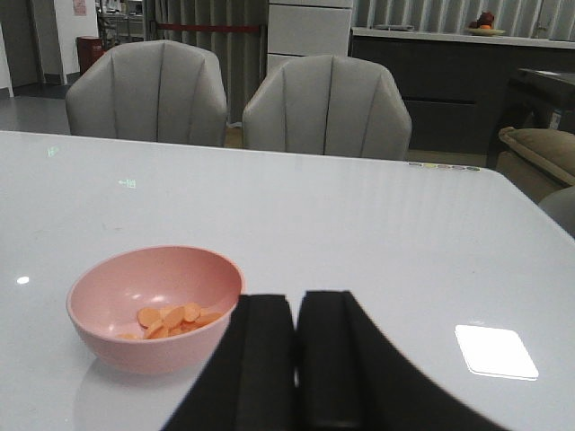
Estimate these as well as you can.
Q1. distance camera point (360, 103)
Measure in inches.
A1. 50.3 inches, roughly.

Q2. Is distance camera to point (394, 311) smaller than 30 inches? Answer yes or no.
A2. yes

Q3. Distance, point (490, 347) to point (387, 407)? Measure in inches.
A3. 14.9 inches or so.

